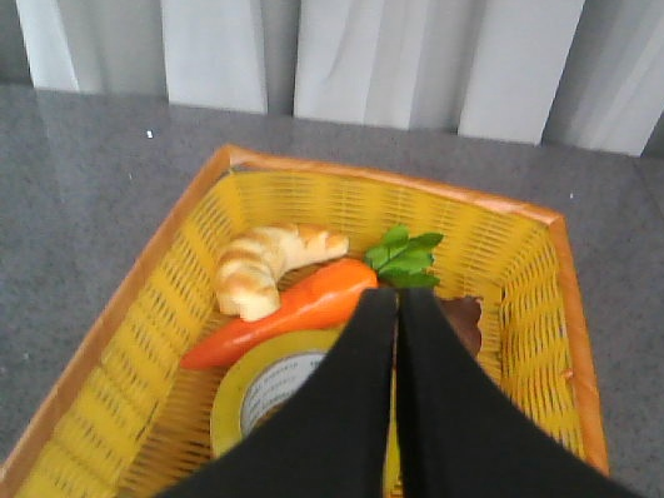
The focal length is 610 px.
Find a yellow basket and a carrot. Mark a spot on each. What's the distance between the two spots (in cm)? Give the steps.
Yellow basket: at (120, 426), depth: about 34.6 cm
Carrot: at (318, 303), depth: about 42.1 cm
Gap in the image plane: about 11.3 cm
Depth gap = 42.1 - 34.6 = 7.5 cm
Total distance = sqrt(gap in the image plane^2 + depth gap^2) = sqrt(11.3^2 + 7.5^2) = 13.6 cm
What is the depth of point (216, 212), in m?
0.463
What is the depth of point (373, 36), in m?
0.601
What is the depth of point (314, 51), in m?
0.614
